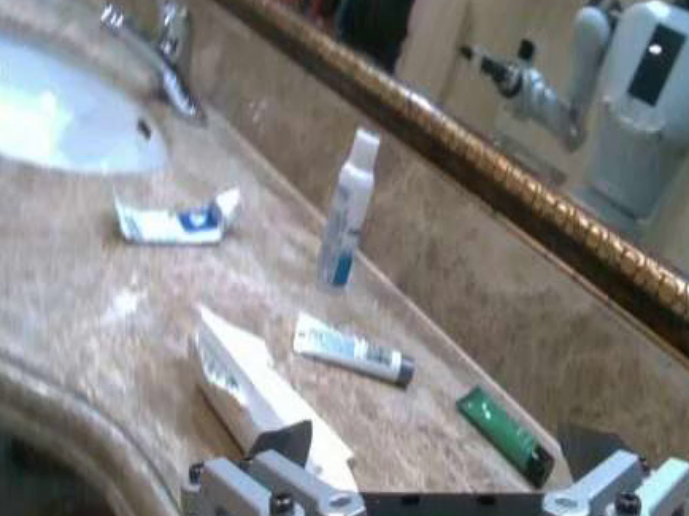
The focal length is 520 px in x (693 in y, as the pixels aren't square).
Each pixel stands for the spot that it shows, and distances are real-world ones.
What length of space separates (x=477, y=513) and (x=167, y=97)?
843 mm

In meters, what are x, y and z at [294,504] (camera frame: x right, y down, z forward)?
(-0.012, 0.046, 0.130)

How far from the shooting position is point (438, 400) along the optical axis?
1.677 ft

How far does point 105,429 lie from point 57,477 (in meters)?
0.043

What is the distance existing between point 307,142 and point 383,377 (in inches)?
14.52

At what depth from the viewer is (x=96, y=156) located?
0.691 meters

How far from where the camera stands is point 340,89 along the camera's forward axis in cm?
73.3

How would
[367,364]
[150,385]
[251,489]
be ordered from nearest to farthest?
[251,489] < [150,385] < [367,364]

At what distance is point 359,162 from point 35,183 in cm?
31.8

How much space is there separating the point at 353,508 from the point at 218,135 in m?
0.782

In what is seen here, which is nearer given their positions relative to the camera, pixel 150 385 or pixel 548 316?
pixel 150 385

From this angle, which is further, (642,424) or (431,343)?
(431,343)

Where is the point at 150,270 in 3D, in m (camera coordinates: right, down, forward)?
(-0.177, 0.009, 0.503)

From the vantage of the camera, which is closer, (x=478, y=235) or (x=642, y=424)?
(x=642, y=424)

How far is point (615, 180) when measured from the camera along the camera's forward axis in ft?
4.087

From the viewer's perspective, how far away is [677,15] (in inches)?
44.31

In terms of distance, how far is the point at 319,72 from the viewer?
752 mm

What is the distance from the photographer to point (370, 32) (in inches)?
75.32

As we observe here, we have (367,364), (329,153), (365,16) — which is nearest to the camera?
(367,364)

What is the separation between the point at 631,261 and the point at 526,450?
169 millimetres

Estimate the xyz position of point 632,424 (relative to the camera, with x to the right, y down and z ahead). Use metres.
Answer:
(0.284, 0.124, 0.476)

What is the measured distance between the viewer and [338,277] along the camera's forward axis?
593 mm

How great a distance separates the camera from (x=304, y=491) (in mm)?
136
